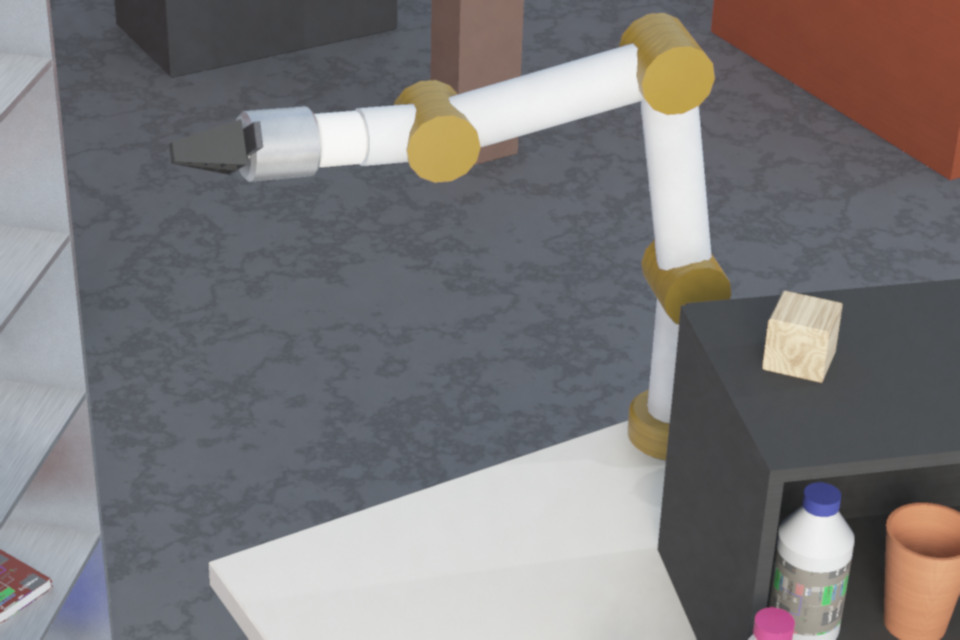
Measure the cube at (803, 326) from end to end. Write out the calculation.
Real size ≈ 6.4 cm
Endpoints: (793, 375), (810, 297)
Size in pixels = √((810 - 793)² + (375 - 297)²) = 80 px
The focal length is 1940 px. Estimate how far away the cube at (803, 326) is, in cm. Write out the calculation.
Distance = focal length × real size / size in pixels = 1940 × 6.4 / 80 = 155.2 cm
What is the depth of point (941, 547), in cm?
166.2
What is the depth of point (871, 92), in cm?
392.5
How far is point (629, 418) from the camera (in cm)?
189.7
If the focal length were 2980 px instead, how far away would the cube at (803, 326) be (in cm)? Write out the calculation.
Distance = focal length × real size / size in pixels = 2980 × 6.4 / 80 = 238.4 cm
